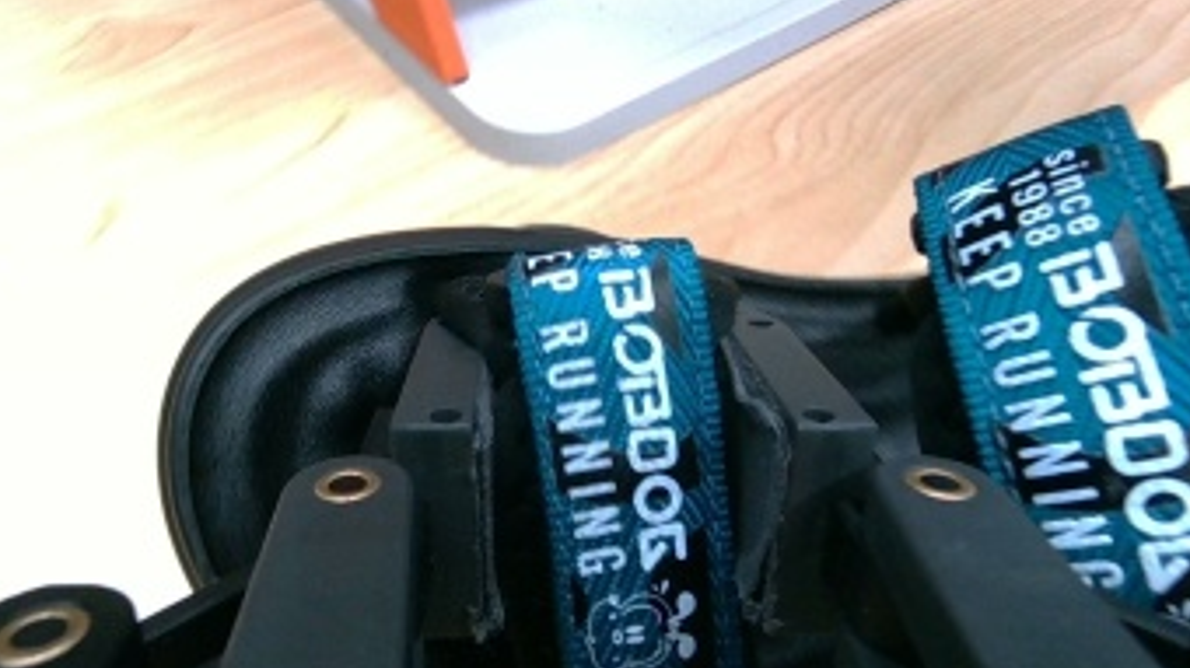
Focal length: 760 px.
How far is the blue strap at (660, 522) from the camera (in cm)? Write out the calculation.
Actual size: about 2.2 cm
Opposite edges: (550, 537), (727, 514)
Size in the image = sqrt((727 - 550)^2 + (537 - 514)^2) = 178 px
Depth = focal length * actual size / size in the image = 760 * 2.2 / 178 = 9.4 cm
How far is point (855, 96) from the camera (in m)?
0.235
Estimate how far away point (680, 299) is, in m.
0.097
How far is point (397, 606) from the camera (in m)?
0.061
